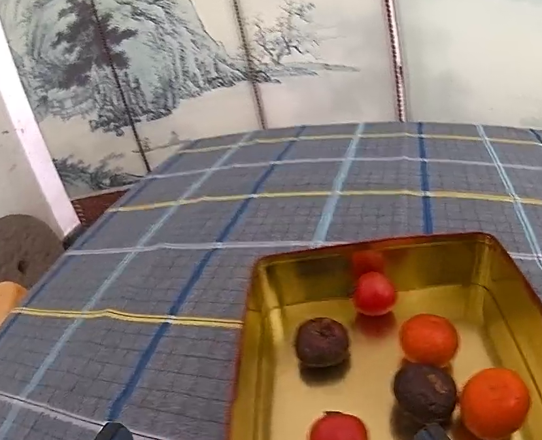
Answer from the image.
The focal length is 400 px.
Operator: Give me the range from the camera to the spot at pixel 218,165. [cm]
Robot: 62.9
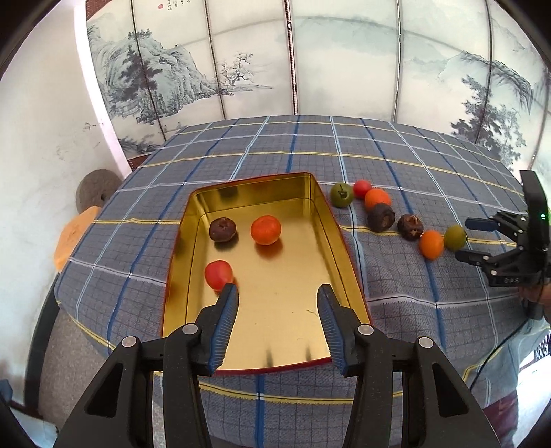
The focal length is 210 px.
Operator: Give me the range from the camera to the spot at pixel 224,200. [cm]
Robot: 30.2
